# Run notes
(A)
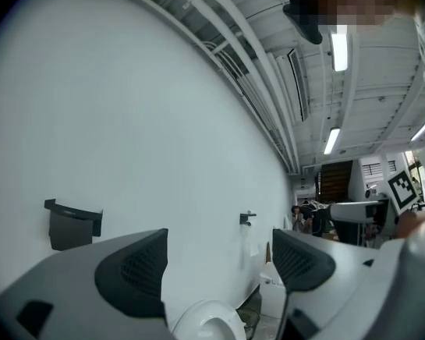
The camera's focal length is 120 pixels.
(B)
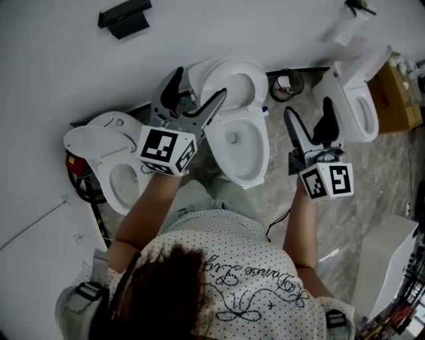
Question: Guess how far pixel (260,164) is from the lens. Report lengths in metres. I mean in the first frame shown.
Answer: 1.60 metres

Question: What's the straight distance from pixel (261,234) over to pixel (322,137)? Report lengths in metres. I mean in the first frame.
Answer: 2.78 metres

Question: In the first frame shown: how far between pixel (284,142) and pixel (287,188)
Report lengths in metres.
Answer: 2.05 metres

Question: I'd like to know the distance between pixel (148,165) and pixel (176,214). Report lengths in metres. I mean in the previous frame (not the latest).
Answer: 0.27 metres

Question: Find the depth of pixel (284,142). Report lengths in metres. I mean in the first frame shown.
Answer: 2.15 metres

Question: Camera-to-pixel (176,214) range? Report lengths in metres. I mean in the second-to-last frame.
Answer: 0.55 metres

